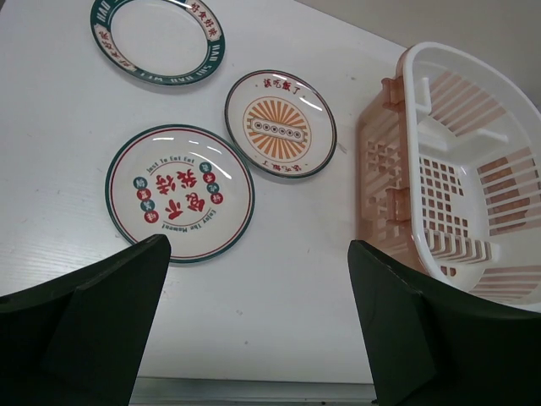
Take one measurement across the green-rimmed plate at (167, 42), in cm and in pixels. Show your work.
Real size: about 19.3 cm
Opposite edges: (96, 43), (224, 43)
Apparent size = 224 - 96 = 128 px
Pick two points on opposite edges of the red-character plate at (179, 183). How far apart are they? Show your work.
Real size: about 19.8 cm
Opposite edges: (113, 160), (248, 223)
Apparent size = sqrt((248 - 113)^2 + (223 - 160)^2) = 149 px
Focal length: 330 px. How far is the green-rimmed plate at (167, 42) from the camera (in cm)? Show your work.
Depth = focal length * real size / apparent size = 330 * 19.3 / 128 = 49.8 cm
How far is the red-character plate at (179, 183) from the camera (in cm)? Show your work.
Depth = focal length * real size / apparent size = 330 * 19.8 / 149 = 43.9 cm
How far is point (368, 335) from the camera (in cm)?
12.0
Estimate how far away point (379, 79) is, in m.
0.689
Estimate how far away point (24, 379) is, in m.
0.067
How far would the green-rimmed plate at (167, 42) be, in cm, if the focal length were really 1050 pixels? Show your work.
Depth = focal length * real size / apparent size = 1050 * 19.3 / 128 = 158.3 cm
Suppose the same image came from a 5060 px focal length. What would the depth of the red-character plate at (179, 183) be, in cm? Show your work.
Depth = focal length * real size / apparent size = 5060 * 19.8 / 149 = 672.4 cm
